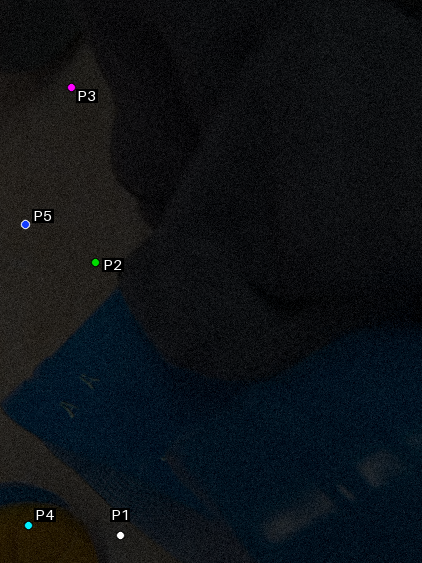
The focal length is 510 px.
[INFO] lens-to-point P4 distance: 17.1 cm
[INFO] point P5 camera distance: 36.1 cm
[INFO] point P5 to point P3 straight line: 10.8 cm
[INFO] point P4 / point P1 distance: 5.8 cm
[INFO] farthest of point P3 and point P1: point P3
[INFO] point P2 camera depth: 29.9 cm
